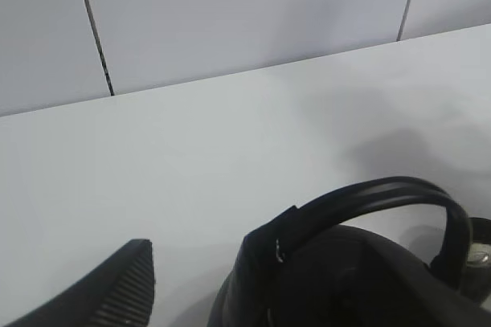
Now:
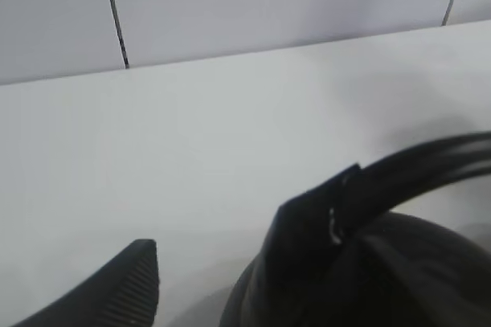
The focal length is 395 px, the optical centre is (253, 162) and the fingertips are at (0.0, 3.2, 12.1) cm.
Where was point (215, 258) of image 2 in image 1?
[202, 268]
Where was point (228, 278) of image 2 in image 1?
[214, 284]
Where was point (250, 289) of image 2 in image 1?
[228, 295]
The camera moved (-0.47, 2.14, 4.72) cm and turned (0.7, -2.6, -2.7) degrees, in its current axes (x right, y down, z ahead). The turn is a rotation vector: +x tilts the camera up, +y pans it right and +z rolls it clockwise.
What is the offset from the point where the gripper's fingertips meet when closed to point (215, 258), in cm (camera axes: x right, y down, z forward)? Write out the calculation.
Same point in image 1: (202, 268)
Lens distortion: small
Corrected for the turn = (202, 268) rotated by (-0.7, 2.6, 2.7) degrees = (215, 271)
Parallax in y = 271 - 258 = 13 px
Pixels from centre = 271 - 162 = 109 px
Depth = (focal length × move down - pixels from centre × move ahead) / parallax = (395 × 2.14 - 109 × 4.72) / 13 = (845.3 - 514.48) / 13 = 330.82 / 13 = 25.4 cm
Right of the camera = (x - centre x) × depth / focal length = (215 - 253) × 25.4 / 395 = -2.4 cm
Down from the camera = (y - centre y) × depth / focal length = (258 - 162) × 25.4 / 395 = 6.2 cm
Offset = (right, down, depth) - fingertips = (-2.4, 6.2, 25.4) - (0.0, 3.2, 12.1) = (-2.4, 3.0, 13.3) cm
Would the fingertips close on that exact spot? no
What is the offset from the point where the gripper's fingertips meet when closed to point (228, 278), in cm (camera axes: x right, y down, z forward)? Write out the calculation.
Same point in image 1: (214, 284)
Lens distortion: small
Corrected for the turn = (214, 284) rotated by (-0.7, 2.6, 2.7) degrees = (226, 287)
Parallax in y = 287 - 278 = 9 px, too small to triangulate
Estimated depth ≈ 24.9 cm
Right of the camera = (x - centre x) × depth / focal length = (228 - 253) × 24.9 / 395 = -1.6 cm
Down from the camera = (y - centre y) × depth / focal length = (278 - 162) × 24.9 / 395 = 7.3 cm
Offset = (right, down, depth) - fingertips = (-1.6, 7.3, 24.9) - (0.0, 3.2, 12.1) = (-1.6, 4.1, 12.8) cm
Would the fingertips close on that exact spot? no
